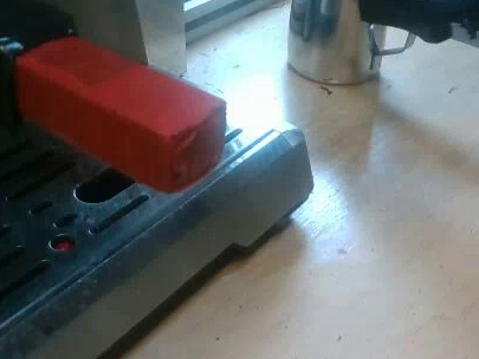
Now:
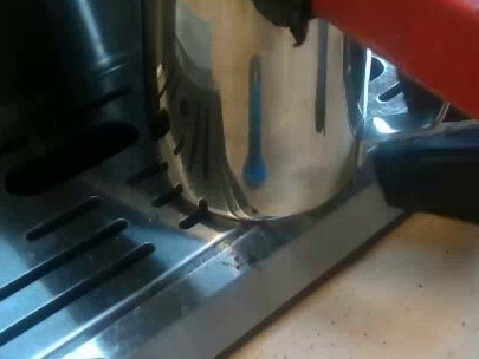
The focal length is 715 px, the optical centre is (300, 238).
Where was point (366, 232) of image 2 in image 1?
[160, 296]
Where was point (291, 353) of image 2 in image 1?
out of view
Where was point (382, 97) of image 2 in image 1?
hidden
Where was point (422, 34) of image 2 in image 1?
[89, 126]
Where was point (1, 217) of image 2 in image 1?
out of view
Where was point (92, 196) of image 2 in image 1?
out of view
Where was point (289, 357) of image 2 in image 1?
out of view
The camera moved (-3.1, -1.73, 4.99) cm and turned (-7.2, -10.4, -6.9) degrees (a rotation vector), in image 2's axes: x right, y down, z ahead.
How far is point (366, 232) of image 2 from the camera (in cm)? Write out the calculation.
Same point in image 1: (160, 296)
Lens distortion: small
With the camera's turn undone = (160, 296) rotated by (7.2, 10.4, 6.9) degrees = (291, 197)
Disparity in x = 291 - 366 = -75 px
Pixels from centre = 291 - 300 = -9 px
Depth = (focal length × move right - pixels from centre × move ahead) / disparity = (715 × (-3.1) - (-9) × 4.99) / (-75) = (-2216.5 - (-44.91)) / (-75) = -2171.59 / (-75) = 29.0 cm
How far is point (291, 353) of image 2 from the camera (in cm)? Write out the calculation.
Same point in image 1: out of view, so can't triangulate
Depth by eye ≈ 28.9 cm
